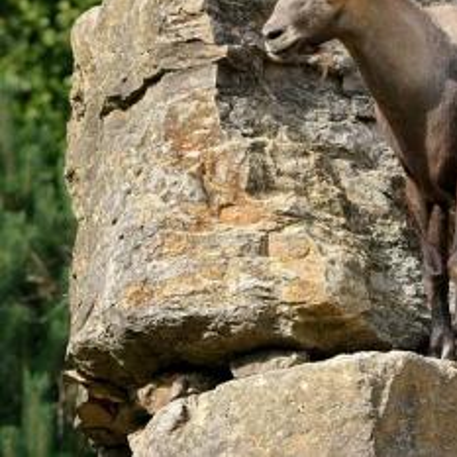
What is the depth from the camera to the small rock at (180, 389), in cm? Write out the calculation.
Edge pixels: (137, 405), (206, 373)
Real size across the view ~ 31.5 cm
Apparent size = sqrt((206 - 137)**2 + (405 - 373)**2) = 76 px
Focal length ~ 4730 px
Distance from the camera = focal length * real size / apparent size = 4730 * 31.5 / 76 = 1960.5 cm
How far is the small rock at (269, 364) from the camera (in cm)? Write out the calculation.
Edge pixels: (229, 371), (308, 354)
Real size across the view ~ 32.3 cm
Apparent size = sqrt((308 - 229)**2 + (371 - 354)**2) = 81 px
Distance from the camera = focal length * real size / apparent size = 4730 * 32.3 / 81 = 1886.2 cm
